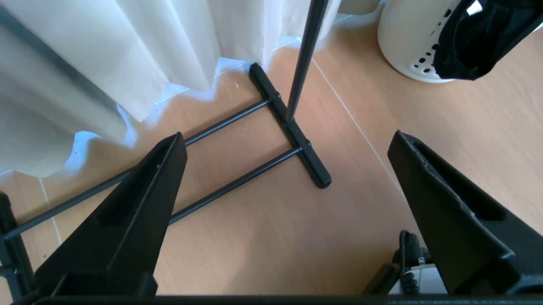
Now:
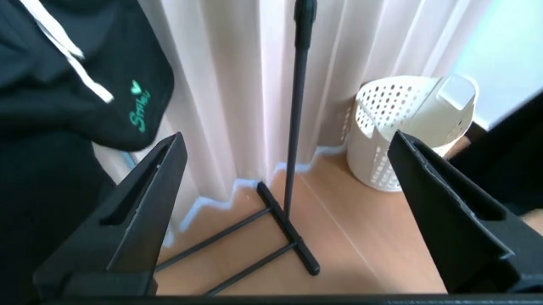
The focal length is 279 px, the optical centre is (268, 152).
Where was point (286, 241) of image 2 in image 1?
[288, 146]
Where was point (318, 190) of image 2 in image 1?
[334, 76]
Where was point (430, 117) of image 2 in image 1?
out of view
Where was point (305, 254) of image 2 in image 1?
[312, 163]
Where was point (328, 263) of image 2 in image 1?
[341, 172]
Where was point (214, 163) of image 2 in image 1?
[176, 28]
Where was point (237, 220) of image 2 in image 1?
[224, 116]
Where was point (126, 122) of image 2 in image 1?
out of view
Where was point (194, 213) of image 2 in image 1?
[164, 105]
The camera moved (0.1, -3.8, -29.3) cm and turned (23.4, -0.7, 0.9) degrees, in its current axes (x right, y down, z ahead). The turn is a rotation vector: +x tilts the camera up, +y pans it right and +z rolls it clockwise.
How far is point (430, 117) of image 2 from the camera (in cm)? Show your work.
Match in image 1: out of view, so can't triangulate
Estimated depth ≈ 113.6 cm
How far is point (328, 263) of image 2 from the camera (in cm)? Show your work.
Match in image 1: (341, 172)
Lens distortion: small
Without the rotation = (341, 172) rotated by (-23.4, 0.7, -0.9) degrees = (355, 296)
Parallax in y = 296 - 263 = 33 px
Pixels from centre = 296 - 152 = 144 px
Depth = (focal length × move down - pixels from centre × move ahead) / parallax = (279 × (-3.8) - 144 × (-29.3)) / 33 = (-1060.2 - (-4219.2)) / 33 = 3159 / 33 = 95.7 cm
